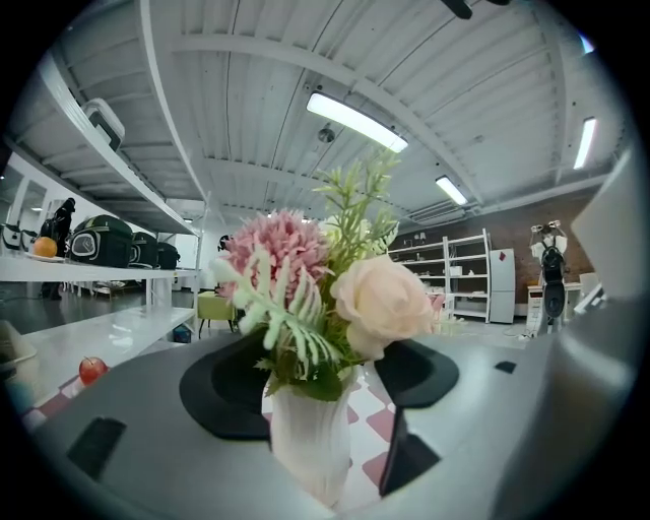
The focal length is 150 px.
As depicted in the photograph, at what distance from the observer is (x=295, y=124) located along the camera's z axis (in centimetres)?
159.0

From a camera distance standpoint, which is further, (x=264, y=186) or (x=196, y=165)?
(x=264, y=186)

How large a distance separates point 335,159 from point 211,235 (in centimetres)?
430.5

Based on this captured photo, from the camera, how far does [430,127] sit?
136.1 cm

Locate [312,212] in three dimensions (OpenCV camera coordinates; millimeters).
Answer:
(-299, -1231, 4460)

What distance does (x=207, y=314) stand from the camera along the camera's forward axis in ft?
5.90

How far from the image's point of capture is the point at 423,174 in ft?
7.68

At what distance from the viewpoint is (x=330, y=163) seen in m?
2.36

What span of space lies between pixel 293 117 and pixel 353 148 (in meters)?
0.98

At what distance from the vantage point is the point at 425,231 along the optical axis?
3.99 m

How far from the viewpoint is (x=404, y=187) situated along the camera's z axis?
112.32 inches

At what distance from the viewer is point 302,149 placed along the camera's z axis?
2.06 meters

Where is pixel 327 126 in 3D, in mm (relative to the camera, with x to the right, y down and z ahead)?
(57, -1402, 1391)

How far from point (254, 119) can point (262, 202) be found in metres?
2.48

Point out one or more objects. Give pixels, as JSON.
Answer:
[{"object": "white ribbed vase", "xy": [306, 447]}]

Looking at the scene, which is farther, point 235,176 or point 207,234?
point 207,234

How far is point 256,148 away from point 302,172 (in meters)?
0.91

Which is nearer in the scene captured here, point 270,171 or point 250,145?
point 250,145
